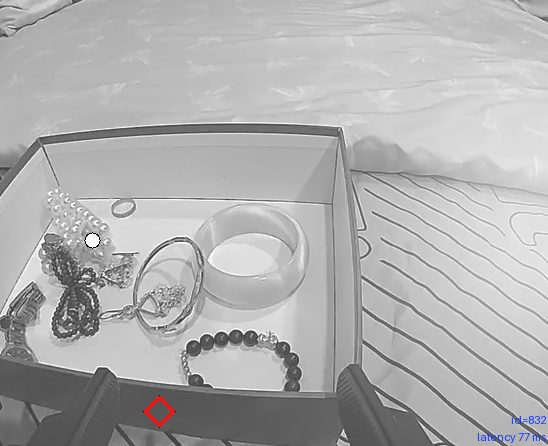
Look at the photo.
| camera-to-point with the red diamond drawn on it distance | 16 centimeters. |
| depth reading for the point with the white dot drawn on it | 25 centimeters. |
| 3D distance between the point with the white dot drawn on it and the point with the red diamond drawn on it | 14 centimeters. |
